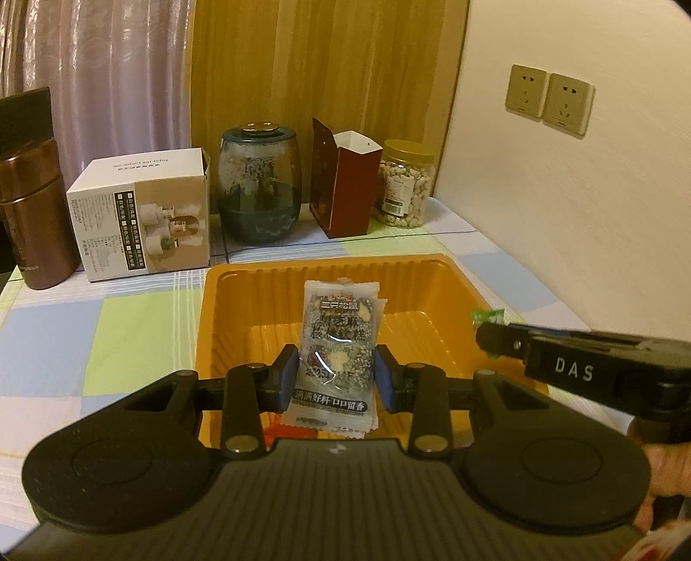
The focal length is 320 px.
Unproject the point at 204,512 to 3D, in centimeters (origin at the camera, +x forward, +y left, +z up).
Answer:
(3.9, 2.2, -4.0)

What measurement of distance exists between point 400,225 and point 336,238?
125 millimetres

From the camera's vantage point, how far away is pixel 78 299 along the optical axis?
12.42 inches

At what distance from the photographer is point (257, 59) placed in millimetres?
406

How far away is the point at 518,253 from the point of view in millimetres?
507

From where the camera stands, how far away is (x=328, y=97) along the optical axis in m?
0.486

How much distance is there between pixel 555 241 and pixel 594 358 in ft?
1.424

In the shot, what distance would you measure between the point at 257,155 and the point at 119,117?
1066mm

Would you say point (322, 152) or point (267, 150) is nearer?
point (267, 150)

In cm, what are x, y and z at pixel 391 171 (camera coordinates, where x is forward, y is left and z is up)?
(50.6, -9.0, 16.6)

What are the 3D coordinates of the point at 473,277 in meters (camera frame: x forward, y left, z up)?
(0.453, -0.204, -0.007)

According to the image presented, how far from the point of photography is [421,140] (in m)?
0.603

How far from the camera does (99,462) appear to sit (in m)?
0.043

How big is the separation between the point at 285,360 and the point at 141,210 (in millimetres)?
313

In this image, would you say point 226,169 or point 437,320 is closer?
point 437,320

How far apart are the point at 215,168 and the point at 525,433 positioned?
0.492 metres

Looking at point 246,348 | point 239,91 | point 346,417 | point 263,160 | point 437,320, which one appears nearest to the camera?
point 346,417

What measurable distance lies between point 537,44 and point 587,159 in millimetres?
214

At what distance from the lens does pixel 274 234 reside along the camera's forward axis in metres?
0.446

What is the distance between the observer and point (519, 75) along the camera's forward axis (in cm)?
40.9

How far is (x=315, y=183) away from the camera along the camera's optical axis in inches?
20.34

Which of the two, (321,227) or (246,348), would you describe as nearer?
(246,348)

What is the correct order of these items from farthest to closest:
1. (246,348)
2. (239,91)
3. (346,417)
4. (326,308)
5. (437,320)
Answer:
(239,91) → (437,320) → (246,348) → (326,308) → (346,417)
